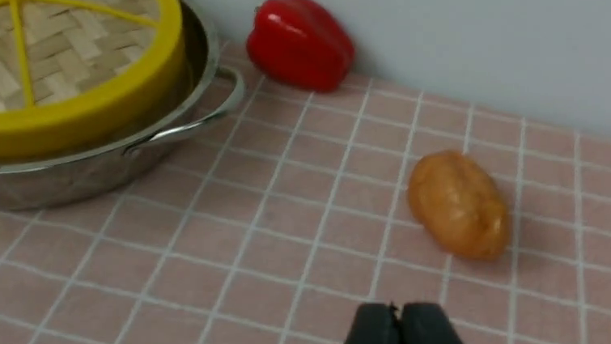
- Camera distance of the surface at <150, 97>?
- 52.7 cm
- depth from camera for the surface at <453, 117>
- 65.0 cm
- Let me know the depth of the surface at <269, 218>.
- 54.7 cm
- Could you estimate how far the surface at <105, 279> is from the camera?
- 50.0 cm
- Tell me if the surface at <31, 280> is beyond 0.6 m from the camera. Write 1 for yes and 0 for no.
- 0
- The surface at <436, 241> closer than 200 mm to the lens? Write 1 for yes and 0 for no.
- 0
